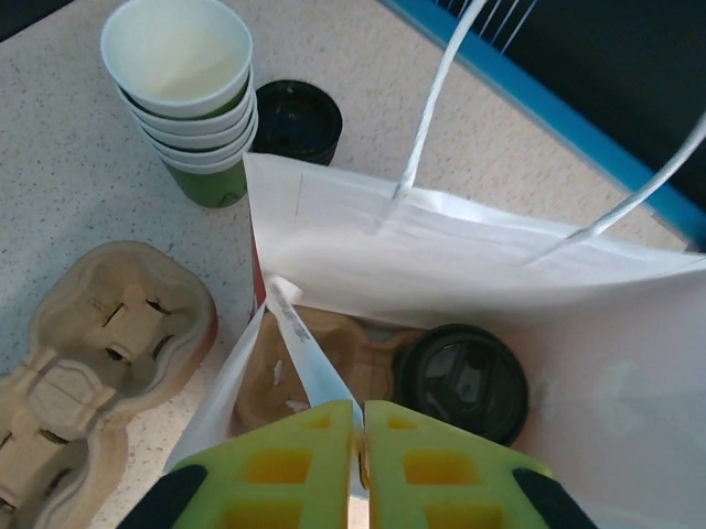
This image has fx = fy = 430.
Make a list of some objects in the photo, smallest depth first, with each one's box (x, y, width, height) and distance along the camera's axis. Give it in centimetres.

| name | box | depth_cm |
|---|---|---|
| white paper bag | [170, 62, 536, 467] | 23.4 |
| paper cup | [100, 0, 153, 118] | 26.3 |
| paper cup | [117, 68, 138, 68] | 27.7 |
| paper cup | [136, 95, 120, 57] | 28.8 |
| black cup lid | [394, 324, 134, 120] | 29.0 |
| paper cup | [143, 110, 115, 55] | 30.3 |
| paper cup | [160, 131, 95, 77] | 35.5 |
| black cup lid | [253, 80, 89, 81] | 42.0 |

